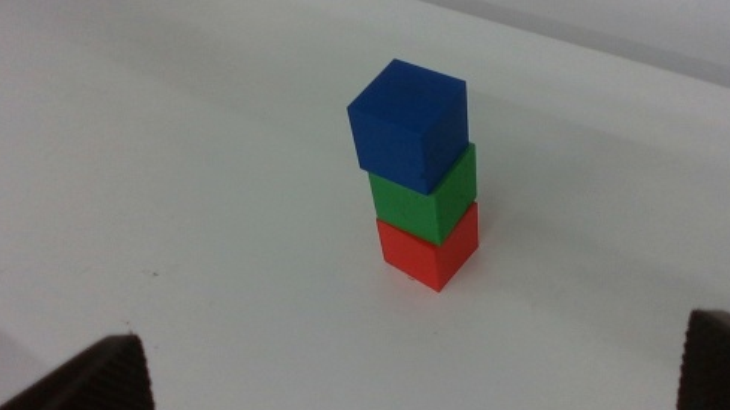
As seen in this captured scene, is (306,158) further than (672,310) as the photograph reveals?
Yes

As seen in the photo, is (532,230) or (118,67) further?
(118,67)

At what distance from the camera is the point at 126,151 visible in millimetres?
603

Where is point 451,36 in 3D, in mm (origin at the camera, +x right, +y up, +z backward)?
(84, 163, -652)

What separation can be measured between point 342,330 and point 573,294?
15.9 cm

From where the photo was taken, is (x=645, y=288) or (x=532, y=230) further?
(x=532, y=230)

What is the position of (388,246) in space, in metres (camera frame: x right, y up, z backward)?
(0.017, -0.029, -0.471)

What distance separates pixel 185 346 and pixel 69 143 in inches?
10.23

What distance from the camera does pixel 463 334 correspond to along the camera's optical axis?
44.5cm

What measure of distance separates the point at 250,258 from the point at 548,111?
0.912ft

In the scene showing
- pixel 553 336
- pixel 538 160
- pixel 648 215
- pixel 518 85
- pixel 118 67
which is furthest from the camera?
pixel 118 67

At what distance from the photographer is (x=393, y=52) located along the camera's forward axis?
64.5 centimetres

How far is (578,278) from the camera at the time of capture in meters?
0.461

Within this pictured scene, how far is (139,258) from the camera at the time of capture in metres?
0.524

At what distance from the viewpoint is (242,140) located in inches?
23.36

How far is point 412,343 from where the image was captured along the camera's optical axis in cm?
44.6

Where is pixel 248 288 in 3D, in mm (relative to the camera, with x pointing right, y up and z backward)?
(-84, -61, -492)

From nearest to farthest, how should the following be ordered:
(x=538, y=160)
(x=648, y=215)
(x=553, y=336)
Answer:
(x=553, y=336) → (x=648, y=215) → (x=538, y=160)

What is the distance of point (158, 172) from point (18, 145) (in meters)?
0.150

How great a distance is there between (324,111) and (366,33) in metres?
0.113

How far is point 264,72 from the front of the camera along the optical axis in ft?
2.130

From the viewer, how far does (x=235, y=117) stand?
24.14 inches

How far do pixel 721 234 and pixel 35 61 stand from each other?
2.161ft
